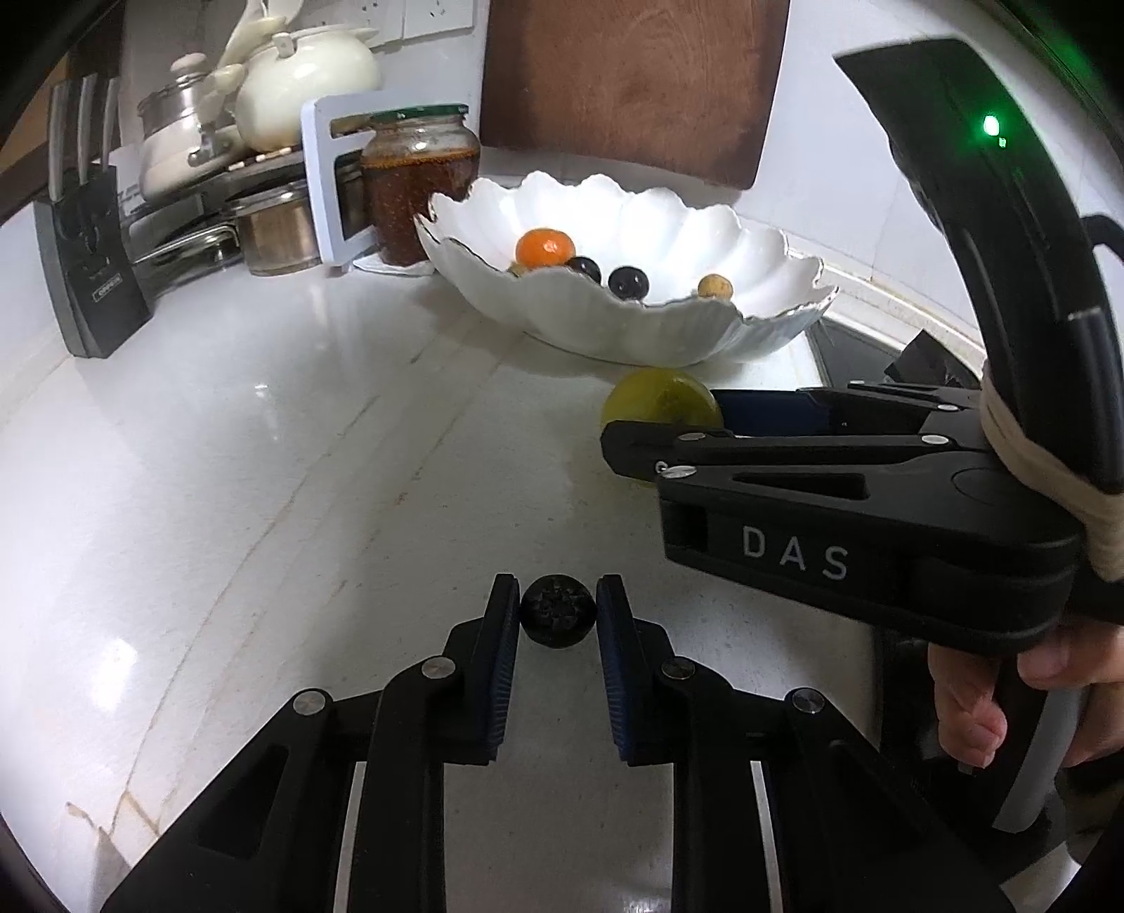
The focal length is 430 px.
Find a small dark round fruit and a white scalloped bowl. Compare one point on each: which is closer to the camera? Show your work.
Small dark round fruit: at (556, 609), depth ≈ 11.9 cm
White scalloped bowl: at (676, 242), depth ≈ 34.5 cm
Comparison: 11.9 < 34.5
Closer: small dark round fruit
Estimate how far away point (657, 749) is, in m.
0.062
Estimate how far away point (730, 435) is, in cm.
10.4
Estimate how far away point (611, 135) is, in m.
0.298
